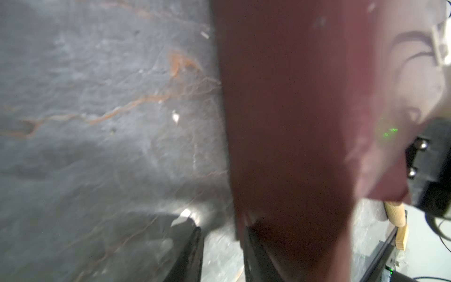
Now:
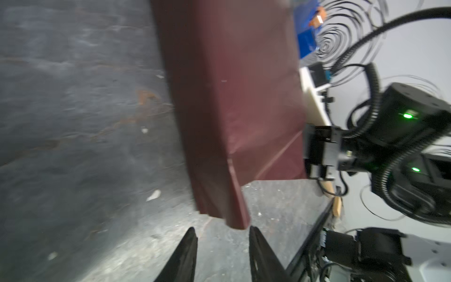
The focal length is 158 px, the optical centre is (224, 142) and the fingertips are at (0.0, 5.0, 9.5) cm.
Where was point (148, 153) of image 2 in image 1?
[177, 152]
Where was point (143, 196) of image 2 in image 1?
[165, 218]
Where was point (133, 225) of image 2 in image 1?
[147, 262]
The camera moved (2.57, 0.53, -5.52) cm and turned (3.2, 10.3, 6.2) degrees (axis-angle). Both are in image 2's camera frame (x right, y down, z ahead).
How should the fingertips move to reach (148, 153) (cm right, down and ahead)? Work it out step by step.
Match in image 1: (177, 152)
Lens distortion: small
Corrected for the turn = (177, 152) rotated by (-3.2, -10.3, -6.2) degrees = (146, 169)
Shift in y = 169 - 153 = 16 px
Pixels from centre = 169 - 142 = 27 px
Depth = (focal length * move down - pixels from centre * move ahead) / shift = (158 * 0.53 - 27 * (-5.52)) / 16 = (83.74 - (-149.04)) / 16 = 232.78 / 16 = 14.5 cm
Right of the camera = (x - centre x) * depth / focal length = (148 - 224) * 14.5 / 158 = -7.0 cm
Down from the camera = (y - centre y) * depth / focal length = (153 - 142) * 14.5 / 158 = 1.0 cm
Offset = (right, down, depth) - fingertips = (-7.0, 1.0, 14.5) - (0.0, 5.0, 9.5) = (-7.0, -4.0, 5.0) cm
If I closed now, would that point be between the fingertips? no
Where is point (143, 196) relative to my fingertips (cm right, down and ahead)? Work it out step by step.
Match in image 1: (165, 218)
Lens distortion: small
Corrected for the turn = (165, 218) rotated by (-3.2, -10.3, -6.2) degrees = (138, 245)
Shift in y = 245 - 196 = 49 px
Pixels from centre = 245 - 142 = 103 px
Depth = (focal length * move down - pixels from centre * move ahead) / shift = (158 * 0.53 - 103 * (-5.52)) / 49 = (83.74 - (-568.56)) / 49 = 652.3 / 49 = 13.3 cm
Right of the camera ~ -6.8 cm
Down from the camera ~ 4.2 cm
Offset = (right, down, depth) - fingertips = (-6.8, 4.2, 13.3) - (0.0, 5.0, 9.5) = (-6.8, -0.8, 3.8) cm
If I closed now, would that point be between the fingertips? no
